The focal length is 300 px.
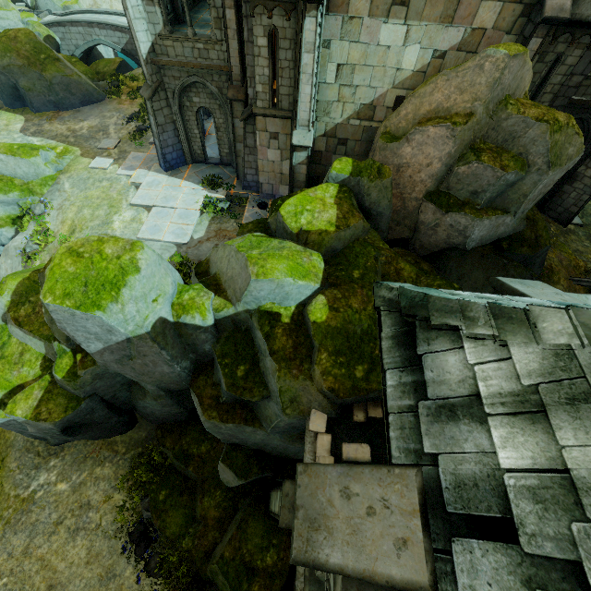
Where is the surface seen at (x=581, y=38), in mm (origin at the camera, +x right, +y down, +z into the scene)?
(9105, -8193, 9414)

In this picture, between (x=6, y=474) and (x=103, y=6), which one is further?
(x=103, y=6)

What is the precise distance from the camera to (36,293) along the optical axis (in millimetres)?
9531

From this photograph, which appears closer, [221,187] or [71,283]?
[71,283]

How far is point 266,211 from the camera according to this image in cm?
1484

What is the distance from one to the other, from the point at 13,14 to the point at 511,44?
42.2 meters

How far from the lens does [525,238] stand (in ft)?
35.4

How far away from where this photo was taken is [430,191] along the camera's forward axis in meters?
10.2

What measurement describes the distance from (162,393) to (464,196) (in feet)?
37.7

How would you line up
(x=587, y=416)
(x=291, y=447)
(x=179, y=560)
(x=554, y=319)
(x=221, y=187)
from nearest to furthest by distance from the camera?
(x=587, y=416), (x=554, y=319), (x=291, y=447), (x=179, y=560), (x=221, y=187)

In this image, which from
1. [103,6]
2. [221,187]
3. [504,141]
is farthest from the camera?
[103,6]

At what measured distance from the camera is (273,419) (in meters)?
7.39

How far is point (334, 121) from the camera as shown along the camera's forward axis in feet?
39.5

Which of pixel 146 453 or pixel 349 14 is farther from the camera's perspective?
pixel 146 453

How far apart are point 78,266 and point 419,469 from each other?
276 inches

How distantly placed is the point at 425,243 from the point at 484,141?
3.55 meters

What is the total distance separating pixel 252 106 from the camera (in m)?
12.3

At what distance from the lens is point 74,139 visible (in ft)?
60.0

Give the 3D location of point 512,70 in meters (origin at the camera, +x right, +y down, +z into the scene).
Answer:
(6.06, -6.29, 8.27)

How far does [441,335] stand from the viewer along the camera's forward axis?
269cm

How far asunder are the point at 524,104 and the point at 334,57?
625 centimetres

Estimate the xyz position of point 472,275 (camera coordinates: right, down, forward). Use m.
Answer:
(6.51, -0.73, 10.88)

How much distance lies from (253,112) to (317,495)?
13161 millimetres
